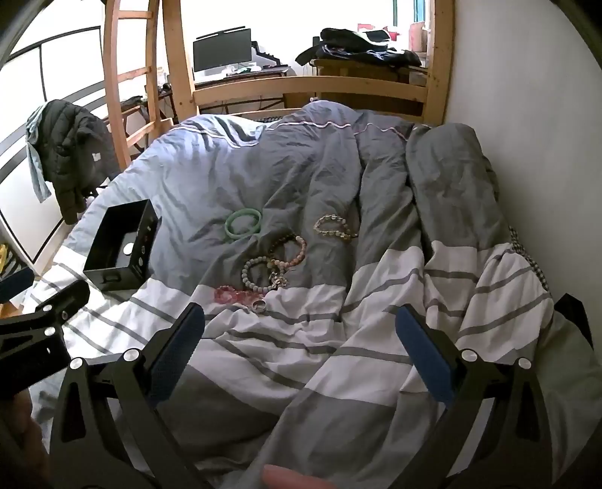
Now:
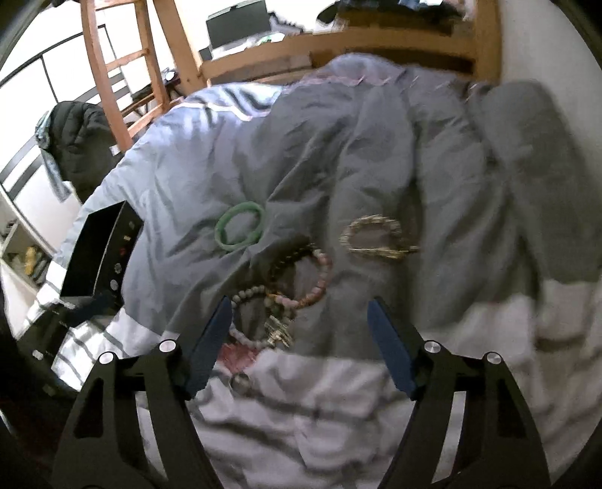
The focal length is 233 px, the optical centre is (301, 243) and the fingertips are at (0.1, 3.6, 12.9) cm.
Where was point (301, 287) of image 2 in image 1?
[290, 256]
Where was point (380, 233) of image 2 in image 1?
[335, 224]
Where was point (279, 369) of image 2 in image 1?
[282, 296]
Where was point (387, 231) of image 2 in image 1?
[339, 224]
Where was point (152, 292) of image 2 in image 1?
[178, 265]
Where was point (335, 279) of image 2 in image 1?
[311, 248]
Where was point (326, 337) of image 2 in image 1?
[308, 278]
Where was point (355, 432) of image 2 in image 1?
[332, 323]
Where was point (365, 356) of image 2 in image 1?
[331, 283]
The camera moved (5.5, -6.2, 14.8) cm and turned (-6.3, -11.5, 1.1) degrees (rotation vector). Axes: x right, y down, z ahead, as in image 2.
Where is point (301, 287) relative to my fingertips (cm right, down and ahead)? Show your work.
In image 1: (290, 256)
Lens distortion: small
Corrected for the turn = (290, 256) rotated by (6.3, 11.5, -1.1) degrees = (337, 230)
Shift in y = 230 − 287 = -57 px
Pixels from centre = 230 − 243 = -13 px
Depth = (focal length × move down − pixels from centre × move ahead) / shift = (233 × (-6.2) − (-13) × 14.8) / (-57) = (-1444.6 − (-192.4)) / (-57) = -1252.2 / (-57) = 22.0 cm
Right of the camera = (x − centre x) × depth / focal length = (301 − 301) × 22.0 / 233 = 0.0 cm
Down from the camera = (y − centre y) × depth / focal length = (287 − 243) × 22.0 / 233 = 4.2 cm
Offset = (right, down, depth) − fingertips = (0.0, 4.2, 22.0) − (0.1, 3.6, 12.9) = (-0.1, 0.6, 9.1) cm
Would the fingertips close on that exact spot? no
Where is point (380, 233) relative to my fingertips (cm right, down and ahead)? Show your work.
In image 1: (335, 224)
Lens distortion: small
Corrected for the turn = (335, 224) rotated by (6.3, 11.5, -1.1) degrees = (385, 195)
Shift in y = 195 − 233 = -38 px
Pixels from centre = 195 − 243 = -48 px
Depth = (focal length × move down − pixels from centre × move ahead) / shift = (233 × (-6.2) − (-48) × 14.8) / (-38) = (-1444.6 − (-710.4)) / (-38) = -734.2 / (-38) = 19.3 cm
Right of the camera ≈ 6.8 cm
Down from the camera ≈ -0.9 cm
Offset = (right, down, depth) − fingertips = (6.8, -0.9, 19.3) − (0.1, 3.6, 12.9) = (6.7, -4.5, 6.4) cm
Would the fingertips close on that exact spot? no
